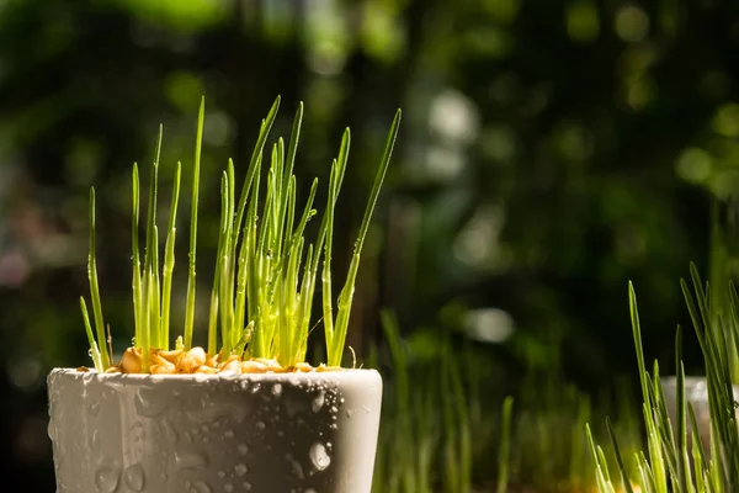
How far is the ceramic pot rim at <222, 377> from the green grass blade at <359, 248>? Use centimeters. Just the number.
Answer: 5.3
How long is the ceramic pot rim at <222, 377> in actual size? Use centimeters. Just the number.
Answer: 7.5
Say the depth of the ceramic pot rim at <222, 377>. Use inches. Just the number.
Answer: 12.6
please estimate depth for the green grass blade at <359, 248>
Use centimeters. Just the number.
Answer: 35.2
